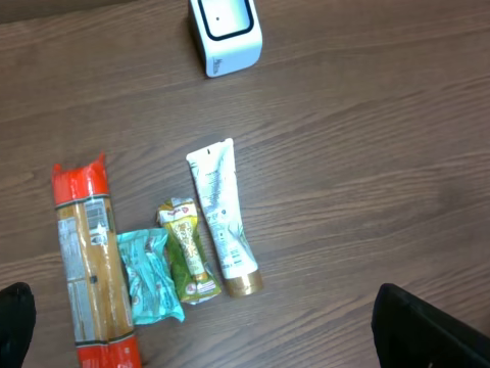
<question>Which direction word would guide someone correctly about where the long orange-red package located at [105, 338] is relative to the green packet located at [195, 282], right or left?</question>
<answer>Left</answer>
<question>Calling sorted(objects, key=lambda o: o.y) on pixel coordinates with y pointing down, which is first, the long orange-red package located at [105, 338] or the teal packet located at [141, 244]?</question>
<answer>The teal packet</answer>
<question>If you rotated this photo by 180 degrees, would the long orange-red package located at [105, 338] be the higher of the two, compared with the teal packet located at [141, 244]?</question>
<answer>Yes</answer>
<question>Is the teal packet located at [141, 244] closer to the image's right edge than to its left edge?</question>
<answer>No</answer>
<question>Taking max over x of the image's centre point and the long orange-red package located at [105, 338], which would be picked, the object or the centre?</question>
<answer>The centre</answer>
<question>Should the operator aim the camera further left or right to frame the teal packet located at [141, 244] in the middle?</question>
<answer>Left</answer>
